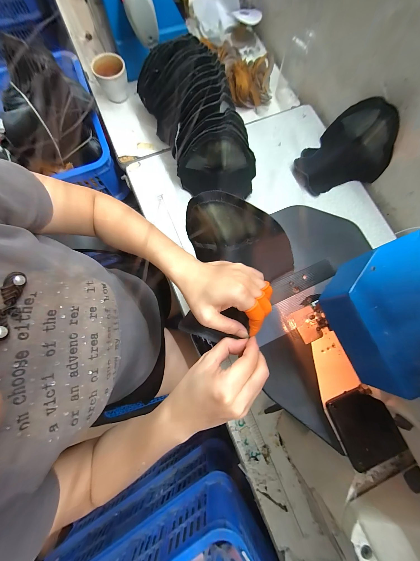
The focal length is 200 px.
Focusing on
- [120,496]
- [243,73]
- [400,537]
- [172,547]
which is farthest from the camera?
[120,496]

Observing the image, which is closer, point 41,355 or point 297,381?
point 41,355

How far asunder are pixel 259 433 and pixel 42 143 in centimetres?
80.8

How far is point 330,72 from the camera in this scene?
46.7 cm

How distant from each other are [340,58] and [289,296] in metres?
0.554

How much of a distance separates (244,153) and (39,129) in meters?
0.466

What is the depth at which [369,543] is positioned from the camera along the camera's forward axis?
0.203 m

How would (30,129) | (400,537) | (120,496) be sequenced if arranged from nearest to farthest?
1. (400,537)
2. (30,129)
3. (120,496)

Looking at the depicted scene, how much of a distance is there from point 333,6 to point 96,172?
61.3 centimetres

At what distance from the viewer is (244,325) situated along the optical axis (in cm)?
23.9

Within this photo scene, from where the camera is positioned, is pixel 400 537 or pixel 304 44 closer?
pixel 400 537

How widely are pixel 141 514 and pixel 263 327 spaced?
2.119 ft

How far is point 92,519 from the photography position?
57.6 cm

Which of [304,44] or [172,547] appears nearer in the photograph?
[172,547]

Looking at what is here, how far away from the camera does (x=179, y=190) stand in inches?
19.71

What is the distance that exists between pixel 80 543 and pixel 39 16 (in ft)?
6.388

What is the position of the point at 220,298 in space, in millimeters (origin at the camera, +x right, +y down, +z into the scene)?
(12, 20, 219)

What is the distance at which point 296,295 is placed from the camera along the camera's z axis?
27.3 centimetres

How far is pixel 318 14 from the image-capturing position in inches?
16.49

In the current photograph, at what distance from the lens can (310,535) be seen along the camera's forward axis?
1.190 ft

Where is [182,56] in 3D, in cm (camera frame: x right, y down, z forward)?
(-5.2, -41.9, 37.4)

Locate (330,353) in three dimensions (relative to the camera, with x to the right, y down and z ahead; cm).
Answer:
(15.5, 9.3, 25.8)

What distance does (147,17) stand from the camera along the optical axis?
1.334 feet
